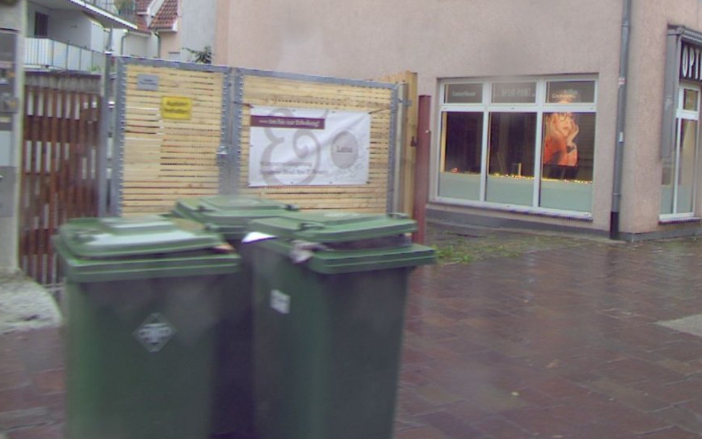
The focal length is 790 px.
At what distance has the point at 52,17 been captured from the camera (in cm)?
3202

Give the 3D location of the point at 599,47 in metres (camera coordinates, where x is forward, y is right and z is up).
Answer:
(11.23, 3.54, 2.36)

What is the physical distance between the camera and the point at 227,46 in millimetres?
17419

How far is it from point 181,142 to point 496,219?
666 cm

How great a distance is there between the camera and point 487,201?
1266 cm

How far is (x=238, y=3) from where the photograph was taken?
17.1 m

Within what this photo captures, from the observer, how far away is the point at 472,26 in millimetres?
12723

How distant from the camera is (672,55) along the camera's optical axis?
11.3 m

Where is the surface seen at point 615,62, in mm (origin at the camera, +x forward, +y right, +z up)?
(10977, 3663, 2093)

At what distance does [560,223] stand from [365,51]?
4.87m

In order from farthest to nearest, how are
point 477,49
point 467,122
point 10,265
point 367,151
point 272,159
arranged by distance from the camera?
1. point 467,122
2. point 477,49
3. point 367,151
4. point 272,159
5. point 10,265

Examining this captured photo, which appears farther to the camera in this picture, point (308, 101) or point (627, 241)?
point (627, 241)

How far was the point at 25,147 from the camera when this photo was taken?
19.9 ft

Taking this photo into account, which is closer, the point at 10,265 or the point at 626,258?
the point at 10,265

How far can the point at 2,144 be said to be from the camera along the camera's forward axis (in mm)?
5106

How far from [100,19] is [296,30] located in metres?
23.8

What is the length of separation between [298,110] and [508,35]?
557 cm

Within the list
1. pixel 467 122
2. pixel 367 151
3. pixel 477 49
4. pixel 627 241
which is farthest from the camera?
pixel 467 122

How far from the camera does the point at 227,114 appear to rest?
737 cm

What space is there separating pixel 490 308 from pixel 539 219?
1676mm

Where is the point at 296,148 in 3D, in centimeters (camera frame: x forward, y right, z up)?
(792, -55, 69)

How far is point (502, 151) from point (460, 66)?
4616 mm

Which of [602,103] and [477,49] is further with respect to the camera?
[477,49]
